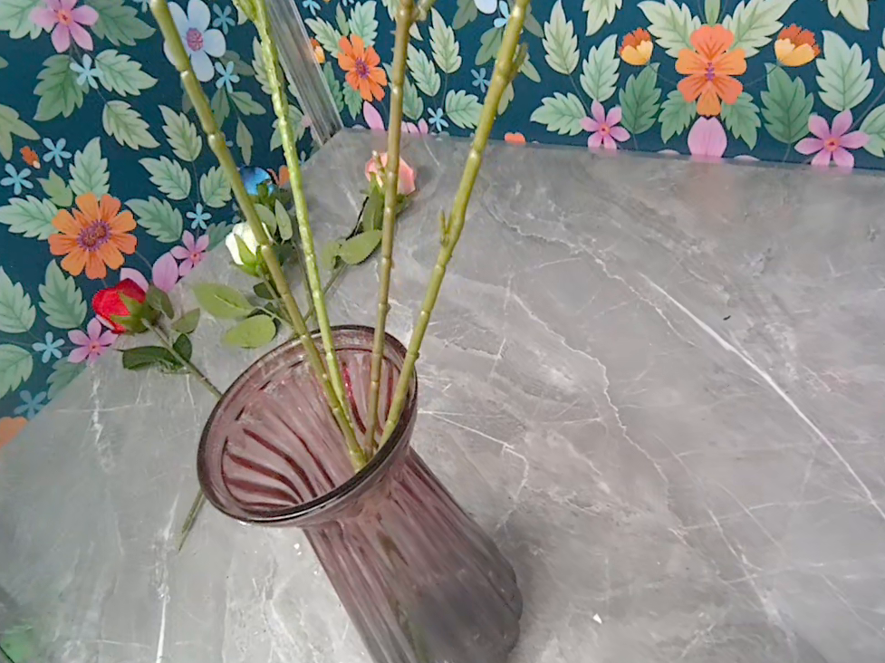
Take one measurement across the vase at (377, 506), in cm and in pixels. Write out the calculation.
Physical size ≈ 21.7 cm
Opposite edges: (244, 371), (514, 645)
Apparent size = √((514 - 244)² + (645 - 371)²) = 385 px
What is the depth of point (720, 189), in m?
0.614
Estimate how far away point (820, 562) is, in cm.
37.5
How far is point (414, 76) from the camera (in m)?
0.824
